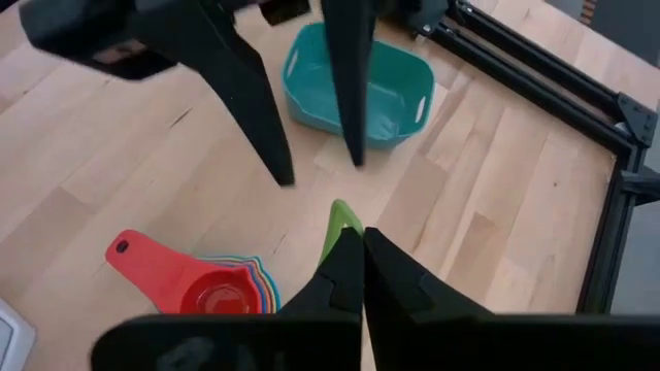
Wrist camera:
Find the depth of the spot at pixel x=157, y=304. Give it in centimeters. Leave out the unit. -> 23.4
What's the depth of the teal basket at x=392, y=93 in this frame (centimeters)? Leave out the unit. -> 40.5
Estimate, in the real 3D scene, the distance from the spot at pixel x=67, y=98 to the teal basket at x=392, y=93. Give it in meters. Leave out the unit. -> 0.356
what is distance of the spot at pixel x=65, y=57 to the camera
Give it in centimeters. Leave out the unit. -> 12.6
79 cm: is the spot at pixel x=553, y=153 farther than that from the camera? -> no
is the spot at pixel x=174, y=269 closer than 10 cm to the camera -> no
